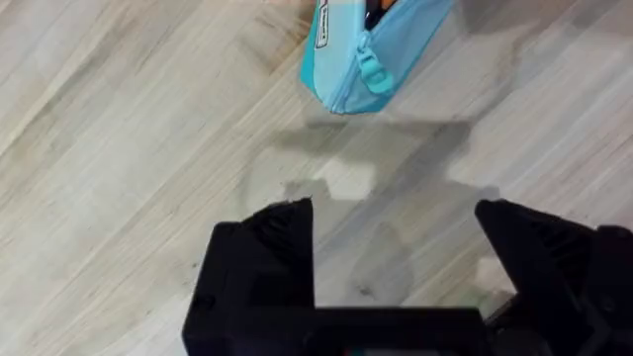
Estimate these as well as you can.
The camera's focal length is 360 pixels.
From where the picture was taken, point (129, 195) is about 343 mm away.
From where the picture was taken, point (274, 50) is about 319 mm away.
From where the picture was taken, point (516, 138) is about 303 mm away.
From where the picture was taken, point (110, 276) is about 350 mm away.
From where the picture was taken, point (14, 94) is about 348 mm away.
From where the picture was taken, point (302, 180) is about 324 mm away.
